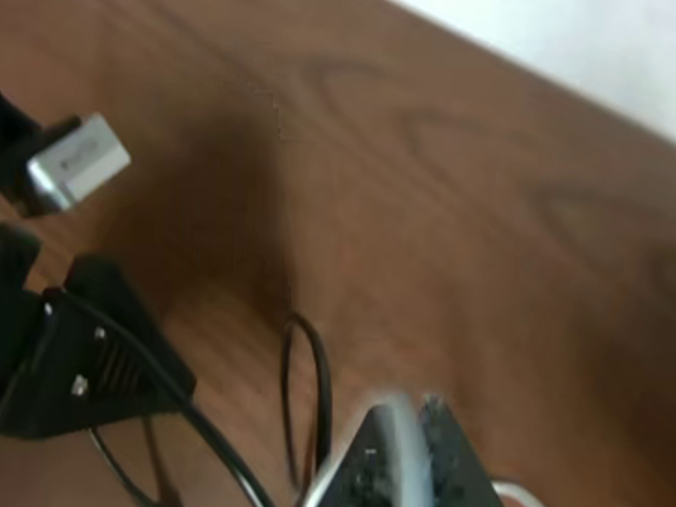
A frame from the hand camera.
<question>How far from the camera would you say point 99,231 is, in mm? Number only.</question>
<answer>413</answer>
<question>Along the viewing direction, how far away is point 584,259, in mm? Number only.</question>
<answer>393</answer>
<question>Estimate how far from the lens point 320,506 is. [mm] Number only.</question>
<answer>68</answer>
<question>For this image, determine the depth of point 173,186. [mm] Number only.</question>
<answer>428</answer>
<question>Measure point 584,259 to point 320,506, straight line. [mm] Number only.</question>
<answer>367</answer>
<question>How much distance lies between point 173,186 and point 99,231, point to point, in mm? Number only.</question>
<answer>56</answer>
